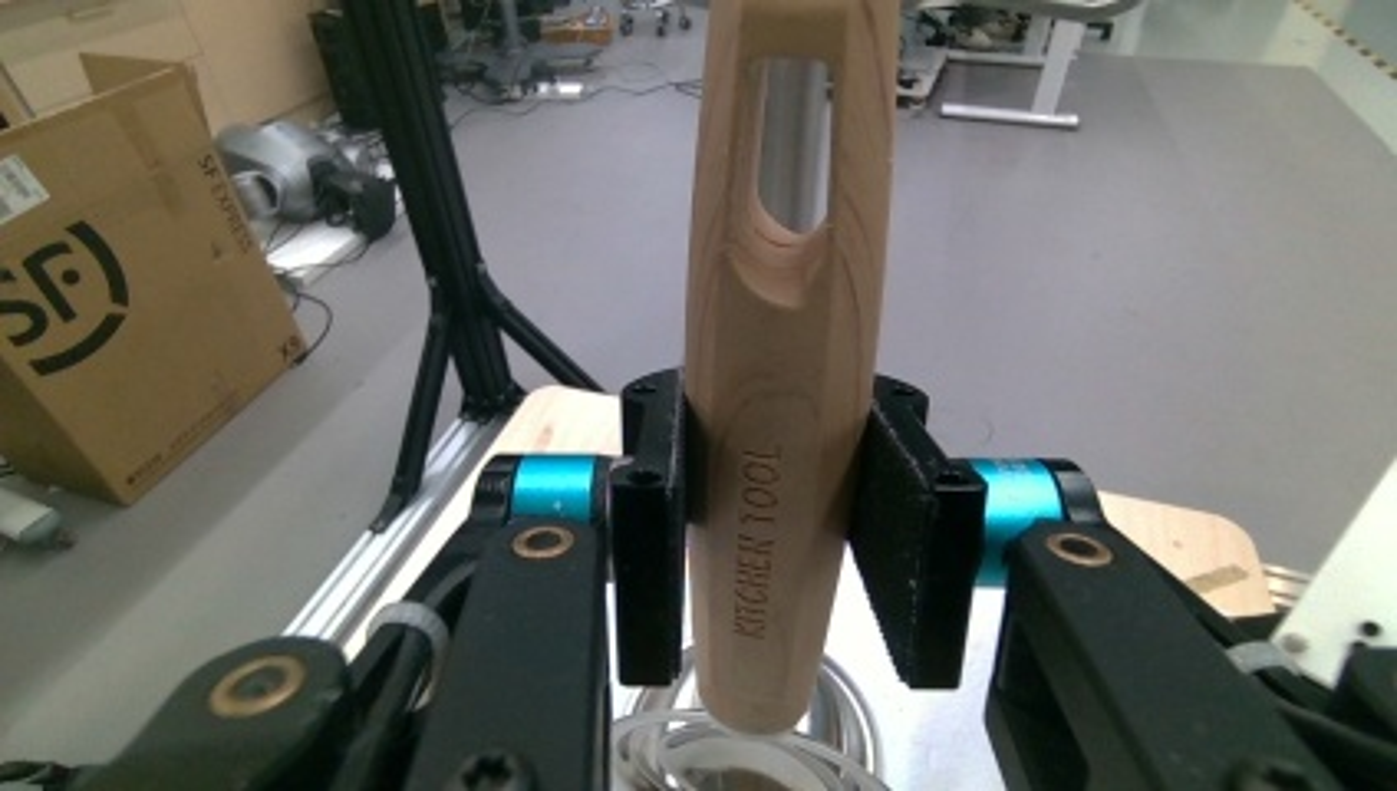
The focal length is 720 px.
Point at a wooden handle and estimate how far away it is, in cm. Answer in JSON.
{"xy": [782, 288], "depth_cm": 8.5}
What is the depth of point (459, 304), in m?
1.311
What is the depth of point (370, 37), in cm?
102.0
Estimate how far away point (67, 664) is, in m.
1.111
